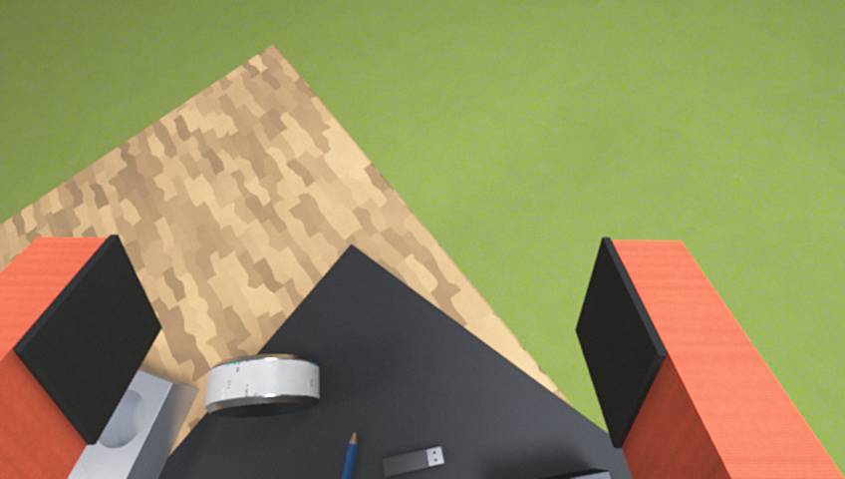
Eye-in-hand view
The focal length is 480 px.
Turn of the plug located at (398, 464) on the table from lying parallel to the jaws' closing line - 12 degrees
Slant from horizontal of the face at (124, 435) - 0 degrees
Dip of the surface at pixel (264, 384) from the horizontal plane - 28 degrees
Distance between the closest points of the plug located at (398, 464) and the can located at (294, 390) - 6.7 centimeters
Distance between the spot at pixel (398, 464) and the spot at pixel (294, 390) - 10.0 centimeters
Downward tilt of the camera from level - 64 degrees
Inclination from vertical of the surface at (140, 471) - 0 degrees
